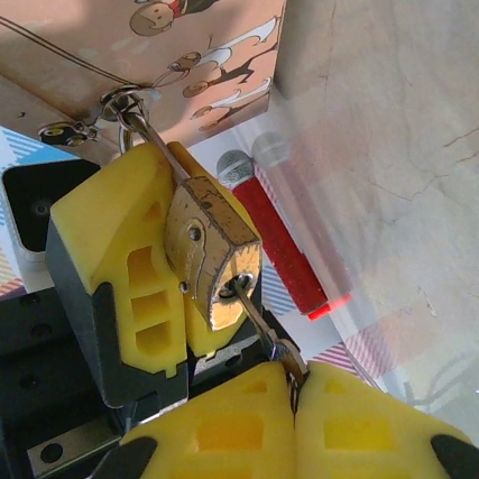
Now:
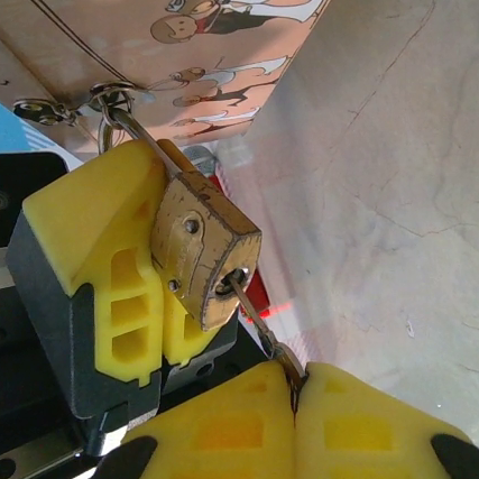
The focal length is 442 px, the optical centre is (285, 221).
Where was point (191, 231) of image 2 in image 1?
moved
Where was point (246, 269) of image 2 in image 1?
on the gripper
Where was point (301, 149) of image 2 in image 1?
[301, 131]
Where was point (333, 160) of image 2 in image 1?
[325, 136]
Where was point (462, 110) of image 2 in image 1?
[401, 40]
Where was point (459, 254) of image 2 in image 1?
[445, 213]
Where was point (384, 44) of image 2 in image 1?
out of view
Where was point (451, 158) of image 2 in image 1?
[408, 101]
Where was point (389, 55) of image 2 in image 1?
[330, 0]
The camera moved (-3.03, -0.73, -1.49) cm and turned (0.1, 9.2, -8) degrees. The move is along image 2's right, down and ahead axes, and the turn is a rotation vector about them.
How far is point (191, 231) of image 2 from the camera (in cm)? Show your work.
In image 1: it moved, so can't triangulate
Estimated depth ≈ 10.2 cm
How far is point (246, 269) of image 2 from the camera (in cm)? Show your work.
In image 1: it moves with the camera, so can't triangulate
Estimated depth ≈ 10.3 cm
